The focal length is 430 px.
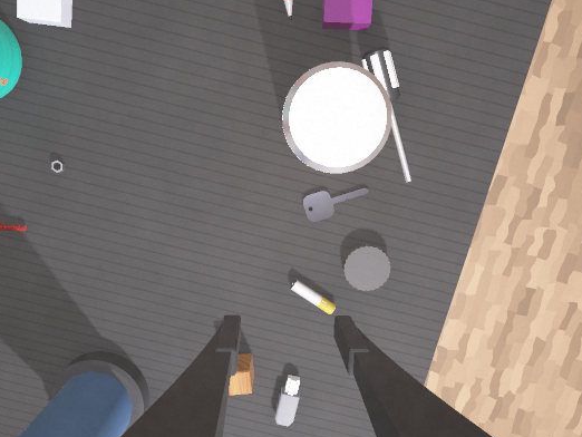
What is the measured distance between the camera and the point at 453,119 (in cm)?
37.8

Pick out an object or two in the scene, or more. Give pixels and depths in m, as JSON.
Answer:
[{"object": "block", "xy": [242, 376], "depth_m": 0.383}, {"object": "plug", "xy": [288, 401], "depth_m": 0.411}, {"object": "key", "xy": [326, 203], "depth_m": 0.386}, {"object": "can", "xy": [337, 117], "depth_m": 0.257}, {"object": "battery", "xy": [312, 297], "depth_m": 0.395}, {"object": "cap", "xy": [366, 266], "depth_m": 0.389}]

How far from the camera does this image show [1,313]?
1.330 ft

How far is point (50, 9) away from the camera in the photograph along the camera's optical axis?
1.109ft

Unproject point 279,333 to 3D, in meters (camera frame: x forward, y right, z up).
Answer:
(0.412, -0.011, -0.109)

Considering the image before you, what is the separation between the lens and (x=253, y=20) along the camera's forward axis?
360 mm

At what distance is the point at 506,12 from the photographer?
0.36 metres

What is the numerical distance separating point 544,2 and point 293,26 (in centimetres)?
20.8

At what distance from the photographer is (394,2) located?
14.15 inches

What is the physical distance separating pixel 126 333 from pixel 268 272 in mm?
149

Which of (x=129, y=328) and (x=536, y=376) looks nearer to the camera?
(x=129, y=328)

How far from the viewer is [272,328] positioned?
41.1 cm

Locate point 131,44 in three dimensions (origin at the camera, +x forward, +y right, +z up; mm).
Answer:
(362, -136, 149)

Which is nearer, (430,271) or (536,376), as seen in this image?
(430,271)

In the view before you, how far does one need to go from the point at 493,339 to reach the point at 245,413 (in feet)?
2.83

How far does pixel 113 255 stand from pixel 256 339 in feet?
0.51

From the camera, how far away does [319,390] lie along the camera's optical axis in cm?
42.3
